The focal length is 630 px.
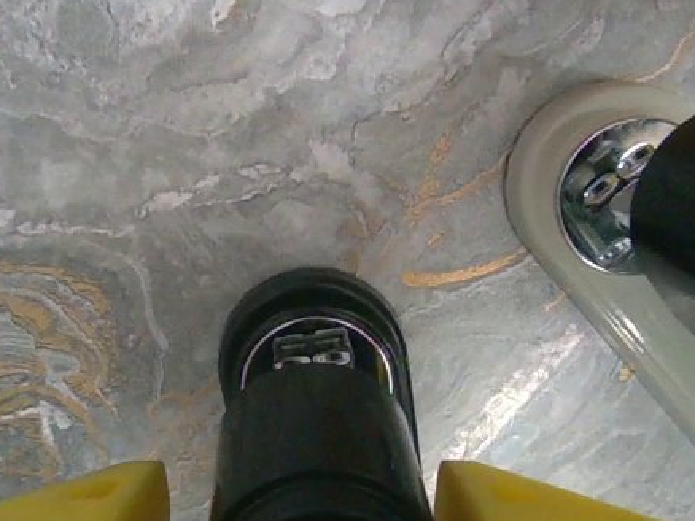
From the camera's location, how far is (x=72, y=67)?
0.367 ft

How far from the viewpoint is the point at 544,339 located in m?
0.130

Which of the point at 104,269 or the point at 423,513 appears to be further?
the point at 104,269

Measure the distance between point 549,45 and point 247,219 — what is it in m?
0.065

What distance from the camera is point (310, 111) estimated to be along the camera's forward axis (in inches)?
4.61

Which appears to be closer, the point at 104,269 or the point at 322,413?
the point at 322,413

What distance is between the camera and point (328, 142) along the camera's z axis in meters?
0.118

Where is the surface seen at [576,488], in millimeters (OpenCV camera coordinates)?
(49, 49, 137)

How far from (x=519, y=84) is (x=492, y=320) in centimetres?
4.6

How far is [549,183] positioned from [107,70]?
0.278 feet

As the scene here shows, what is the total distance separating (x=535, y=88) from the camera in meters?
0.120

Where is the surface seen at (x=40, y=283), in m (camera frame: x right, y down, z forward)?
(-0.061, 0.005, 0.119)

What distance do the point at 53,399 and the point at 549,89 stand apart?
116 mm

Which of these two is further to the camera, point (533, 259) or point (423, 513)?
point (533, 259)

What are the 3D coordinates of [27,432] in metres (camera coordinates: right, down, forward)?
(-0.067, 0.036, 0.125)

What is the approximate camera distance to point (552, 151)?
0.391 ft

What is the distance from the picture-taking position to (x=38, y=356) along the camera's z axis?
0.122 m

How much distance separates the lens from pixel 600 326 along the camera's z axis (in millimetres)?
130

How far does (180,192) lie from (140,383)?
40 mm

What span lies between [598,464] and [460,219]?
61mm

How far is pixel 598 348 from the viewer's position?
13.1 cm
